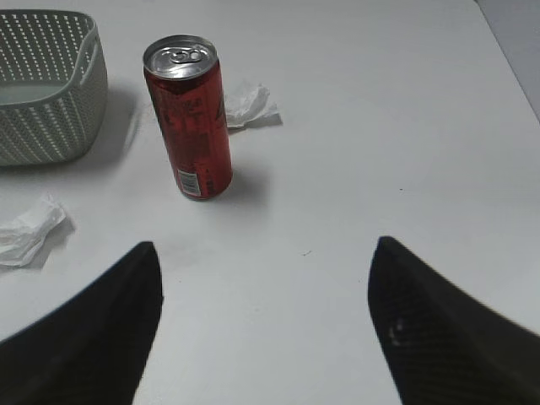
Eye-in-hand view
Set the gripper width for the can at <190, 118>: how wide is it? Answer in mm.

53 mm

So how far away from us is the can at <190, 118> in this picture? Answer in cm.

31.5 cm

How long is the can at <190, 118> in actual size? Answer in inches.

5.8 in

